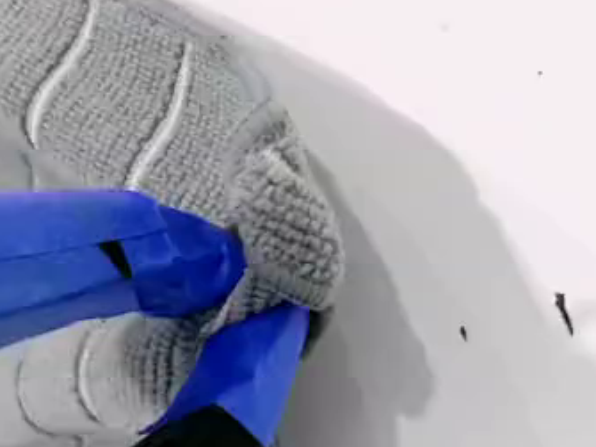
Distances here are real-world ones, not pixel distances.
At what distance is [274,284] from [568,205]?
5.6 cm

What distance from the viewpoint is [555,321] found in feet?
0.494

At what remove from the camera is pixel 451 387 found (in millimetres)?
165

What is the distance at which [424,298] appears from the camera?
0.537 feet

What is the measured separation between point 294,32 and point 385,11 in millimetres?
21

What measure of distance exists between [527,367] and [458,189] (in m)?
0.038

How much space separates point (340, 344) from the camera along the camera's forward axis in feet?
0.579

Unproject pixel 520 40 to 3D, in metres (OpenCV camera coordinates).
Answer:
(0.040, -0.033, 0.143)

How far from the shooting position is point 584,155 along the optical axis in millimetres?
141

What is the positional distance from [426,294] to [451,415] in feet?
0.086

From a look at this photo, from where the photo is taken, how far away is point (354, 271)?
0.170 metres

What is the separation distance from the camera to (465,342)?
6.36 inches

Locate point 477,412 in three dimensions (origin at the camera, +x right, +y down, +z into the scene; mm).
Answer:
(37, 39, 163)

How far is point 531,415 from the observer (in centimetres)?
15.8

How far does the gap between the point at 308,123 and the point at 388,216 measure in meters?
0.026

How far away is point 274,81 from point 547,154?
0.059 metres

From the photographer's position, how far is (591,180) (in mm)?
142

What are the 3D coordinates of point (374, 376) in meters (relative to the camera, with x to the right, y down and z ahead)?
(0.017, 0.033, 0.174)
